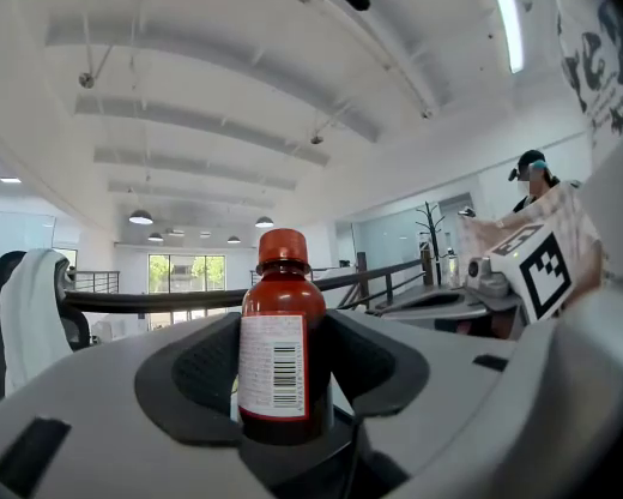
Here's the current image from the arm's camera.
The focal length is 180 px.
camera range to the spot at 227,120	273 centimetres
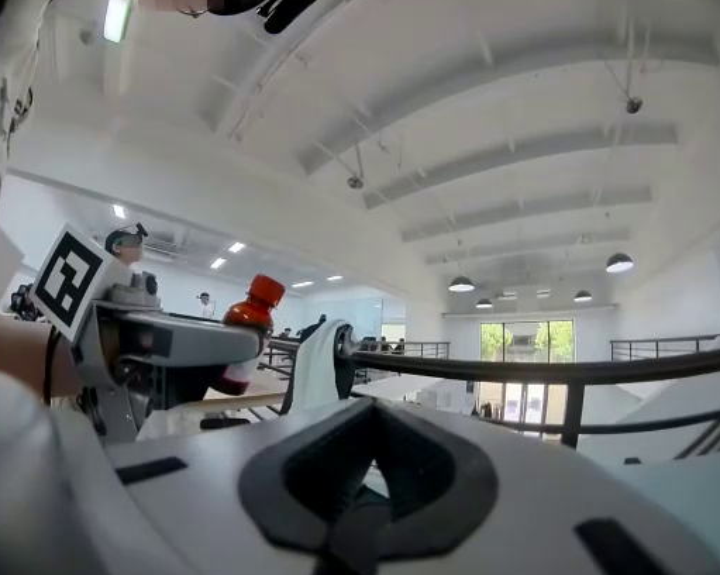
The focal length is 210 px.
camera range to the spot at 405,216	461 centimetres
